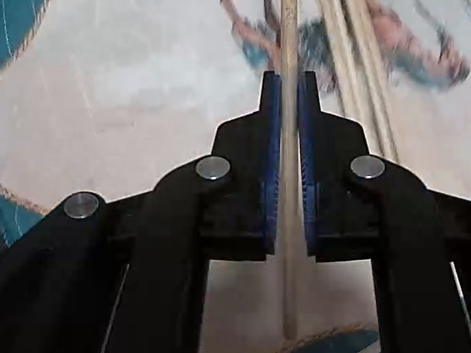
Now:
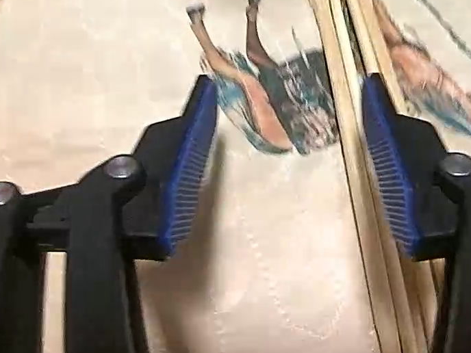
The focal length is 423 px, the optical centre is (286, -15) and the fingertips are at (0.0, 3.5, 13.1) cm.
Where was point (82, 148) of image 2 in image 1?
[150, 109]
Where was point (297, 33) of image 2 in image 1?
[303, 5]
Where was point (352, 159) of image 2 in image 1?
[347, 104]
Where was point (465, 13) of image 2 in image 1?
out of view
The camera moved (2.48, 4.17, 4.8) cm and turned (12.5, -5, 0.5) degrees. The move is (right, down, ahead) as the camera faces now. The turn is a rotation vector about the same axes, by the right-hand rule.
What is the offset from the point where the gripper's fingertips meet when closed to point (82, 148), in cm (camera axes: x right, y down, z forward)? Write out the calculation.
Match in image 1: (150, 109)
Lens distortion: too large to triangulate
Depth by eye ≈ 13.0 cm
Right of the camera ≈ -7.3 cm
Down from the camera ≈ 5.8 cm
Offset = (right, down, depth) − fingertips = (-7.3, 5.8, 13.0) − (0.0, 3.5, 13.1) = (-7.3, 2.3, -0.1) cm
Would closing now pinch that exact spot? no
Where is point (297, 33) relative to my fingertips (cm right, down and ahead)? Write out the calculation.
Match in image 1: (303, 5)
Lens distortion: small
With the camera's turn undone = (303, 5) rotated by (-12.5, 5, -0.5) degrees = (342, 100)
Parallax in y = 100 − 33 = 67 px
Pixels from centre = 100 − (-15) = 115 px
Depth = (focal length × move down − pixels from centre × move ahead) ÷ parallax = (423 × 4.17 − 115 × 4.8) ÷ 67 = (1763.91 − 552) ÷ 67 = 1211.91 ÷ 67 = 18.1 cm
Right of the camera = (x − centre x) × depth ÷ focal length = (297 − 286) × 18.1 ÷ 423 = 0.5 cm
Down from the camera = (y − centre y) × depth ÷ focal length = (33 − (-15)) × 18.1 ÷ 423 = 2.1 cm
Offset = (right, down, depth) − fingertips = (0.5, 2.1, 18.1) − (0.0, 3.5, 13.1) = (0.5, -1.4, 5.0) cm
Would closing now pinch that exact spot? no
